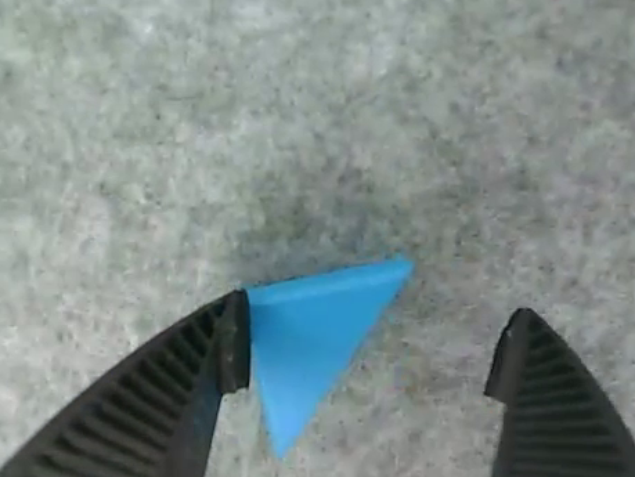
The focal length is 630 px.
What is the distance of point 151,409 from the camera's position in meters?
0.092

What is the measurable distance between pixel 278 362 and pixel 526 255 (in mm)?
55

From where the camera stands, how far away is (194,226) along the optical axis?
0.399 feet

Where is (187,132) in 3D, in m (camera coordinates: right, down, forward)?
(-0.024, -0.020, 0.116)

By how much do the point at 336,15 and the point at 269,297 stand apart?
0.054 meters

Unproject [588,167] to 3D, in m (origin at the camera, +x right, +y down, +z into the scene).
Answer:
(0.054, -0.014, 0.129)

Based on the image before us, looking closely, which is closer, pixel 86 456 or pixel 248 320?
pixel 86 456

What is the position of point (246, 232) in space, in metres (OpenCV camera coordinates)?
(-0.014, -0.001, 0.123)

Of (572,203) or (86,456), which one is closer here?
(86,456)

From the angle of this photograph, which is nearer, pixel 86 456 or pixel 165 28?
pixel 86 456

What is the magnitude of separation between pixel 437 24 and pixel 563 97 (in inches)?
1.14

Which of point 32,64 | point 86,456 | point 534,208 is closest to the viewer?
point 86,456

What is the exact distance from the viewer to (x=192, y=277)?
0.125 m

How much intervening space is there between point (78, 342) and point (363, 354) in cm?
5.9

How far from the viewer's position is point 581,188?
0.130 metres

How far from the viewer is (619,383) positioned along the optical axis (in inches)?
5.69

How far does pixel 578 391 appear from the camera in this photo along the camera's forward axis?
0.098 meters

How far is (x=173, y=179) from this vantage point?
0.389ft

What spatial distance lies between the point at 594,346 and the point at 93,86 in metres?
0.116

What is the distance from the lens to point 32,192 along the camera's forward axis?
0.116m

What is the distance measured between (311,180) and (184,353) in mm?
41

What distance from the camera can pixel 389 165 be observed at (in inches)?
4.86

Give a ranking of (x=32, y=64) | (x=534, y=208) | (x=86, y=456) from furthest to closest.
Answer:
(x=534, y=208)
(x=32, y=64)
(x=86, y=456)
